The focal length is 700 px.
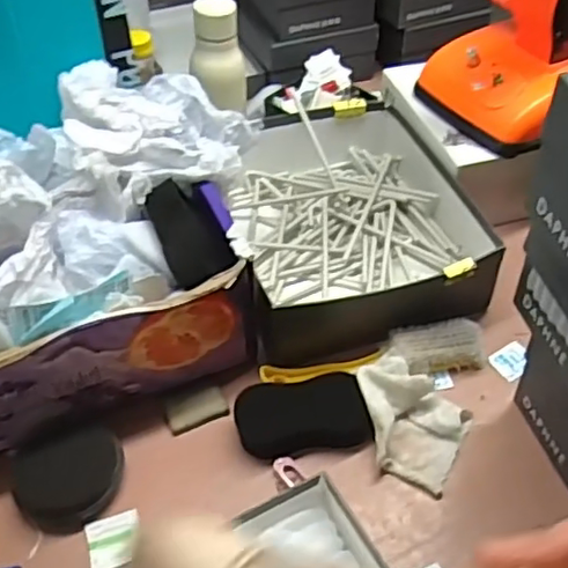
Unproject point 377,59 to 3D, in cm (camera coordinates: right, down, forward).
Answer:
(14.5, -34.8, 108.2)

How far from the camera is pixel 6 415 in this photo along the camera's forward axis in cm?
62.8

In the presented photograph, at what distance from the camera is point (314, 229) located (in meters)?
0.828

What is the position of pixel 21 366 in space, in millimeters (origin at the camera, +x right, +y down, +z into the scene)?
(-214, 67, 592)

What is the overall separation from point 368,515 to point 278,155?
491 mm

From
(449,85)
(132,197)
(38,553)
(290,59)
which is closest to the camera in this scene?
(38,553)

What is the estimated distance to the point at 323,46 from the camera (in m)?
1.032

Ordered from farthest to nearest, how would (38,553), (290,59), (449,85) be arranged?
(290,59), (449,85), (38,553)

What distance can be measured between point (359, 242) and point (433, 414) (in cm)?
23.1

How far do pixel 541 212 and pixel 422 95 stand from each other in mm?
393

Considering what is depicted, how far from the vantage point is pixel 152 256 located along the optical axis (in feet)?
2.164

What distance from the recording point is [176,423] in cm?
68.7

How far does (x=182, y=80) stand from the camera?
727 mm

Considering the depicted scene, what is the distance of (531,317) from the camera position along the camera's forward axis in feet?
1.936

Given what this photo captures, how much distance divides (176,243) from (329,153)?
341mm

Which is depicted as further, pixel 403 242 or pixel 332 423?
pixel 403 242

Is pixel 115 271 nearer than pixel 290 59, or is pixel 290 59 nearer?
pixel 115 271

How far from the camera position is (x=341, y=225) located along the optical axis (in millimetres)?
838

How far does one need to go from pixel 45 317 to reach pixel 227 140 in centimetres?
26.1

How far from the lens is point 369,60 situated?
1.083 m

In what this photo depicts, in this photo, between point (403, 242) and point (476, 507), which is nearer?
point (476, 507)

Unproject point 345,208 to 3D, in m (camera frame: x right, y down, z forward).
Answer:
(0.074, -0.091, 0.847)

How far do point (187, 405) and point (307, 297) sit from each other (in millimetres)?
183
